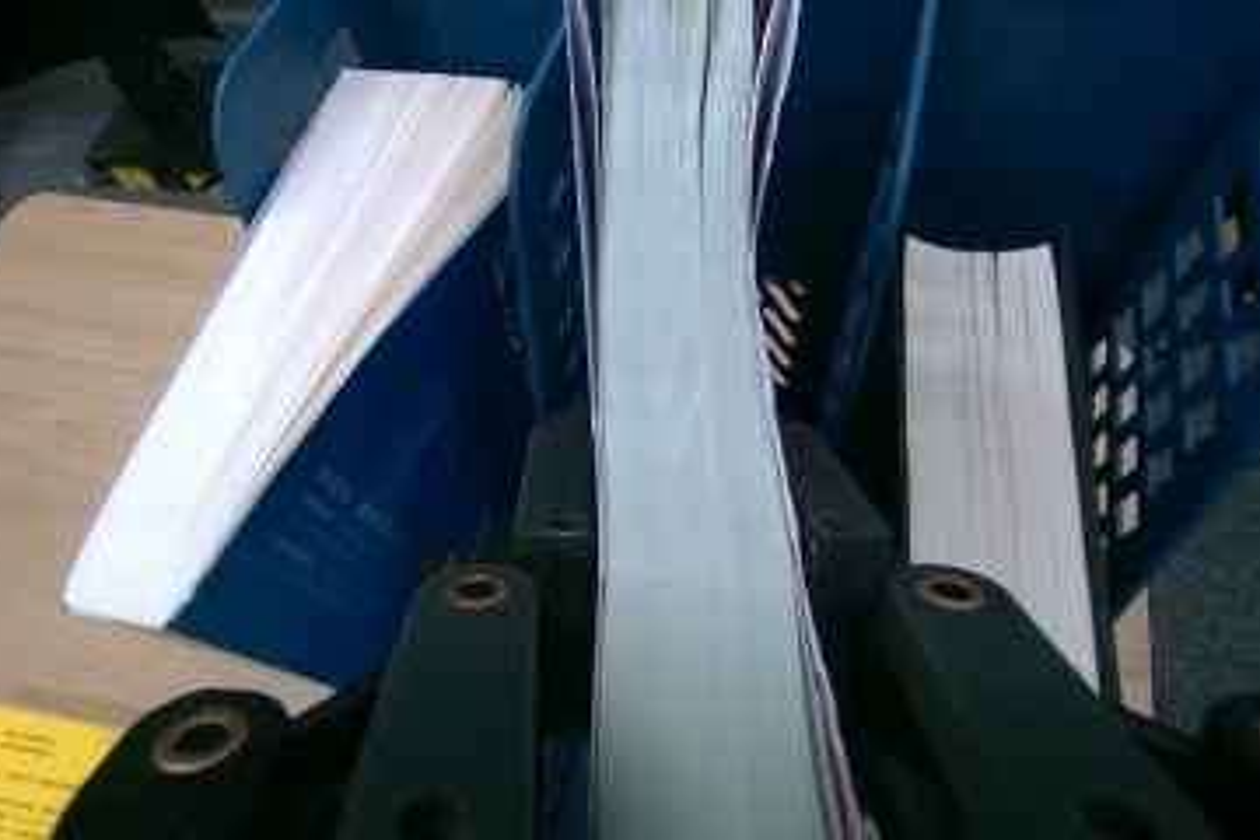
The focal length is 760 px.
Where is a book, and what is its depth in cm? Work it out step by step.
Location: (327, 460)
Edge pixels: (230, 648), (520, 93)
Apparent size = sqrt((520 - 230)^2 + (648 - 93)^2) = 626 px
True size ≈ 16.3 cm
Distance from the camera = focal length * true size / apparent size = 760 * 16.3 / 626 = 19.8 cm
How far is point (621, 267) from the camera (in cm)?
9.2
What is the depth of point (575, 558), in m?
0.079
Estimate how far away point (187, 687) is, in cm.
40.3
